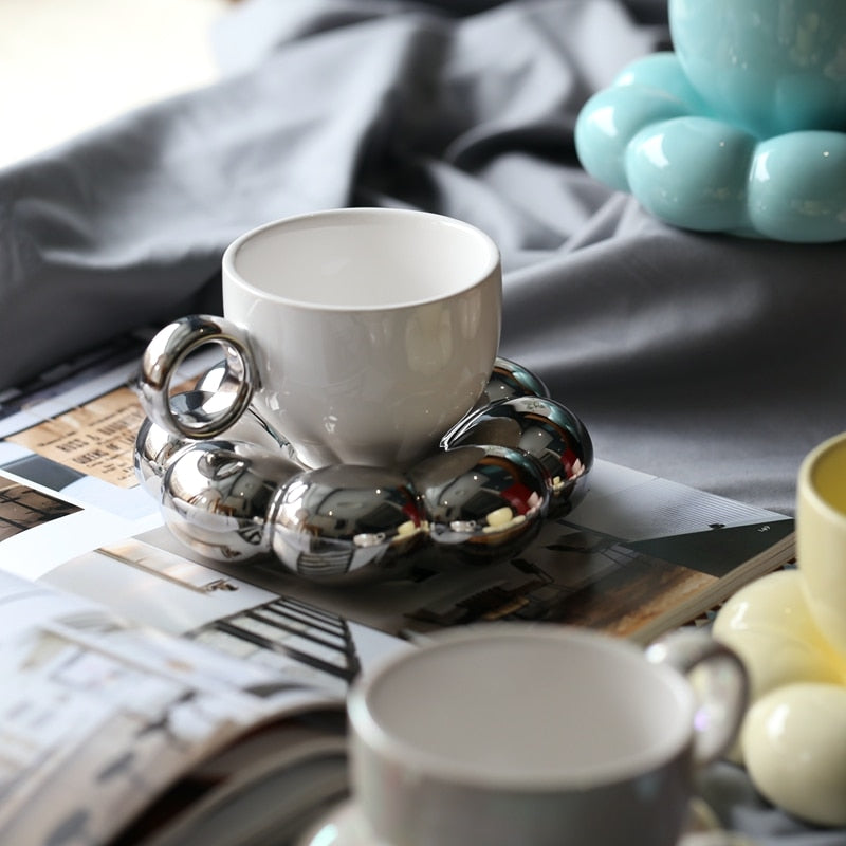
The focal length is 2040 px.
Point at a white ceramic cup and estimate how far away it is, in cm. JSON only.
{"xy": [346, 335], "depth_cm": 64.1}
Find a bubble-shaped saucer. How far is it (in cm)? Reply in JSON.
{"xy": [366, 500], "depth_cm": 63.7}
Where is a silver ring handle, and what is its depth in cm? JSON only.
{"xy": [707, 686], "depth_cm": 53.2}
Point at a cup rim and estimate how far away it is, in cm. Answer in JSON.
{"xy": [521, 782], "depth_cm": 47.4}
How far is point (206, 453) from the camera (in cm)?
66.5
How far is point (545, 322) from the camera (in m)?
0.887
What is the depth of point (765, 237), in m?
0.853
